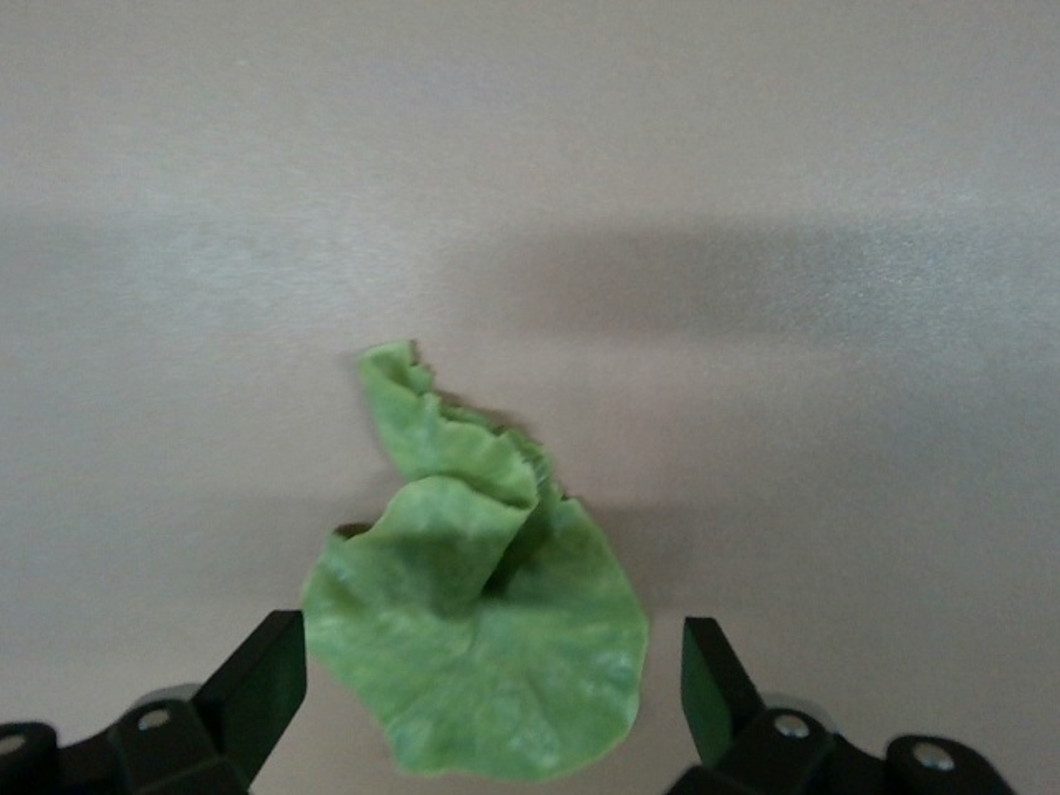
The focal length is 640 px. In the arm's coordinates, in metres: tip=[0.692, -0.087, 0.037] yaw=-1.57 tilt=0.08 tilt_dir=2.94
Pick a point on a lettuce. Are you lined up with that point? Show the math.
Lettuce: pixel (471, 582)
Where the gripper would land: (504, 581)
Offset right in the picture ~ -0.009 m
Offset up in the picture ~ 0.003 m
Picture right, in the arm's axes = (cos(yaw), sin(yaw)) = (cos(-1.57), sin(-1.57)) = (0.001, -1.000)
Picture up, in the arm's axes = (-sin(yaw), cos(yaw)) = (1.000, 0.001)
Move = offset right * picture right + offset up * picture up = -0.009 * (0.001, -1.000) + 0.003 * (1.000, 0.001) = (0.003, 0.009) m
Target = tip + move = (0.692, -0.087) + (0.003, 0.009) = (0.695, -0.078) m
Length of the move = sqrt(0.003**2 + 0.009**2) = 0.009 m
Lined up (within 0.02 m)? 0.009 < 0.02, so yes
